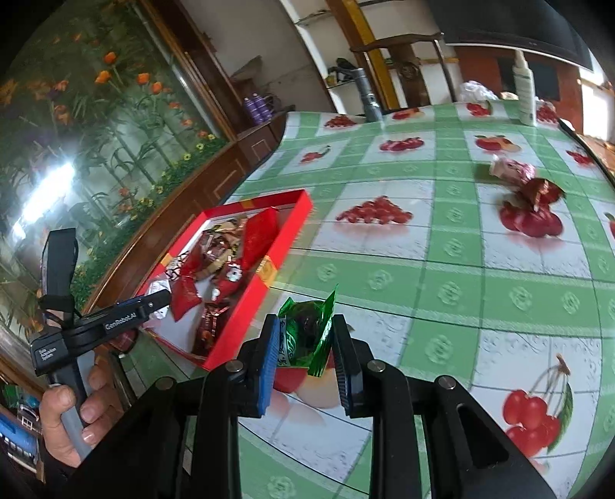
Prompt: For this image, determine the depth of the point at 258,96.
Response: roughly 128.6 cm

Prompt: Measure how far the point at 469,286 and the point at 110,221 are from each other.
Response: roughly 124.3 cm

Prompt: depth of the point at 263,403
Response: roughly 6.3 cm

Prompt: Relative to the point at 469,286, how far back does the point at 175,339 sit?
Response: roughly 10.2 cm

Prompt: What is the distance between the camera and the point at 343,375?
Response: roughly 7.3 cm

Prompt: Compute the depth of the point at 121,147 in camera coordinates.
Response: roughly 81.9 cm

